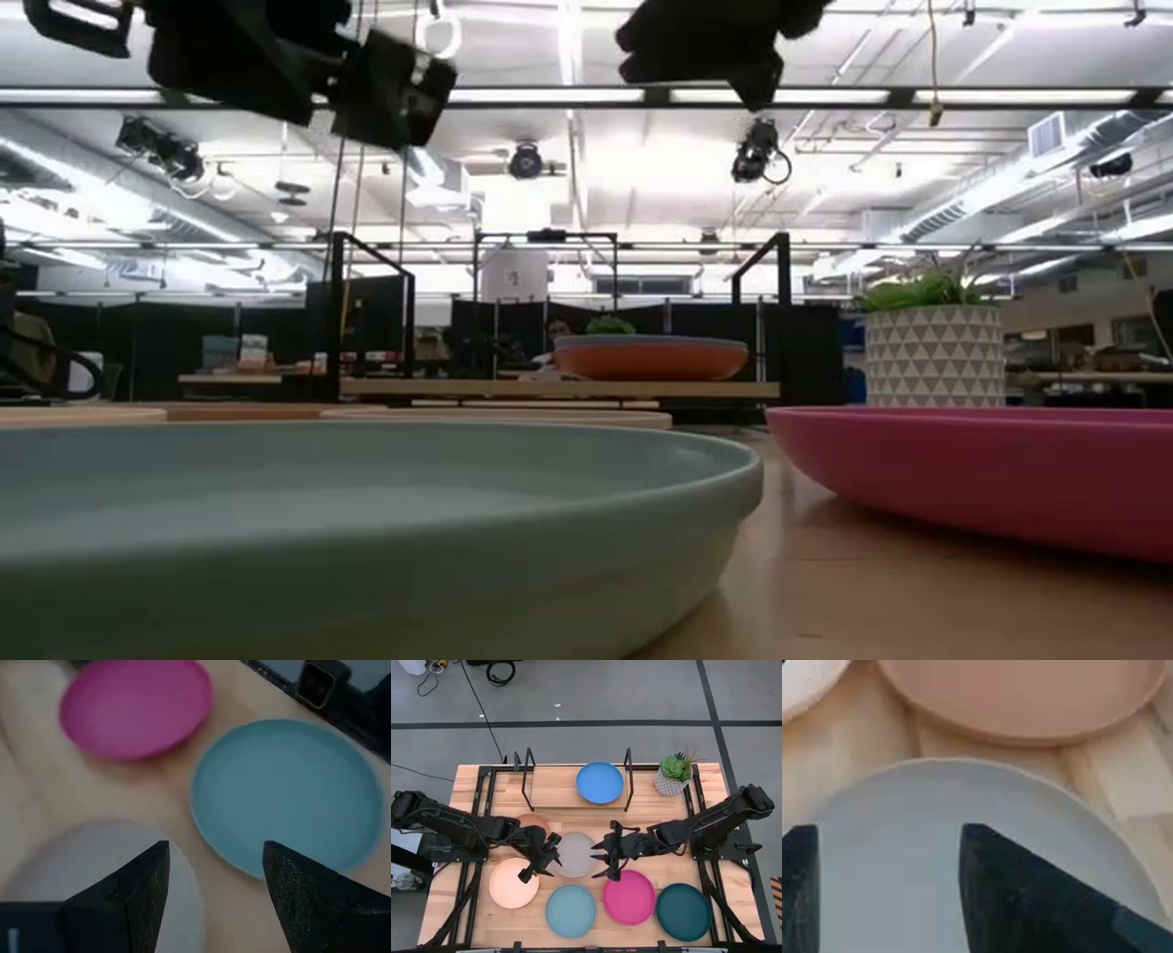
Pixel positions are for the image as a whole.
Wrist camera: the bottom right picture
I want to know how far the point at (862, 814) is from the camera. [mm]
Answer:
342
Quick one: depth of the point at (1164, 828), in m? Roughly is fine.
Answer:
0.36
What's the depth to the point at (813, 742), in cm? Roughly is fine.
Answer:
37
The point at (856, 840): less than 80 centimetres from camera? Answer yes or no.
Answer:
Yes
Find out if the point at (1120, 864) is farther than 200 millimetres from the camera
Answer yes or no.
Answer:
Yes
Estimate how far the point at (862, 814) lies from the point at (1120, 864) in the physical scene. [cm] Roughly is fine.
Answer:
13
